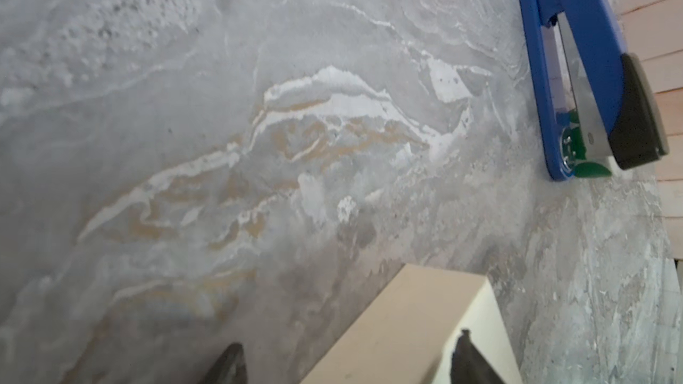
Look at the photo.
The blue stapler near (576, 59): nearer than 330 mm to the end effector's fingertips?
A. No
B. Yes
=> B
